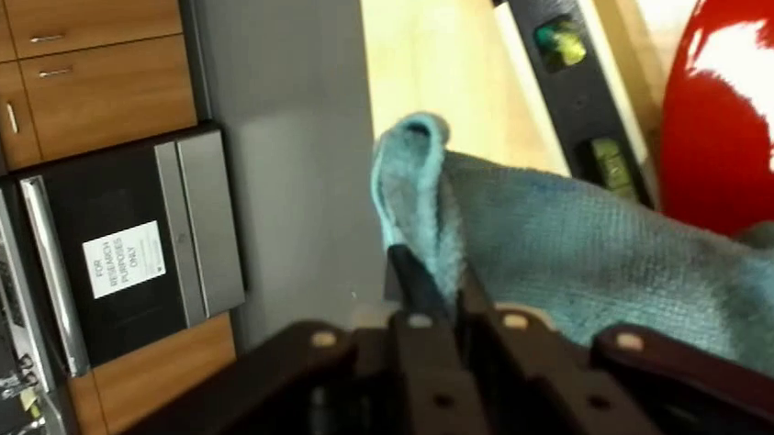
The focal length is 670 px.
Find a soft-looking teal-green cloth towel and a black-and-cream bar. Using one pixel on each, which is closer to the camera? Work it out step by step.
Soft-looking teal-green cloth towel: pixel (601, 260), depth ~ 17.6 cm
Black-and-cream bar: pixel (574, 62), depth ~ 26.6 cm
Depths: 17.6 < 26.6
Answer: soft-looking teal-green cloth towel
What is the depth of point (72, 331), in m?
2.32
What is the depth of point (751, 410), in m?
0.10
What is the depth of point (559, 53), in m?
0.27
